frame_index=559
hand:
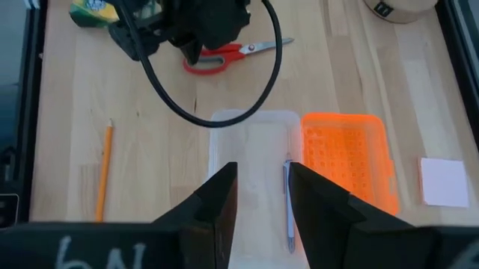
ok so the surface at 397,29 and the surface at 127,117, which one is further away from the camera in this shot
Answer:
the surface at 397,29
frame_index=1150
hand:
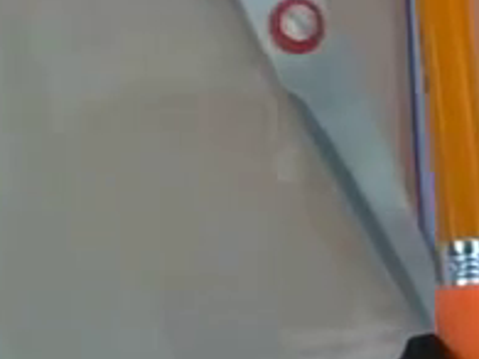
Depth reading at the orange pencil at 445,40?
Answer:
4.0 inches
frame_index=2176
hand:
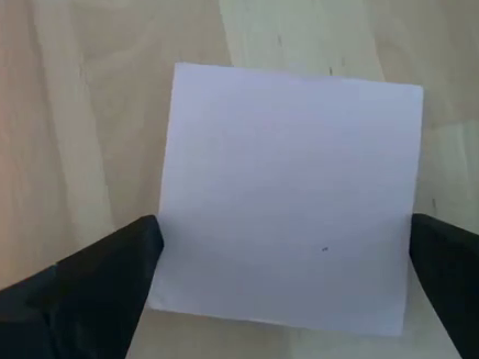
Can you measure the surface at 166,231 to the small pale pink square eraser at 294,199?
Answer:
1.5 inches
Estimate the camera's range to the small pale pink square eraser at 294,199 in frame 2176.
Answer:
4.0 inches
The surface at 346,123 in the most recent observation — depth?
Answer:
4.0 inches
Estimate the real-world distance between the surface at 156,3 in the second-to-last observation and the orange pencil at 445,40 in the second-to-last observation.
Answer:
3.4 inches
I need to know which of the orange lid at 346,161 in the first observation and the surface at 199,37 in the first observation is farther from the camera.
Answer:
the orange lid at 346,161 in the first observation
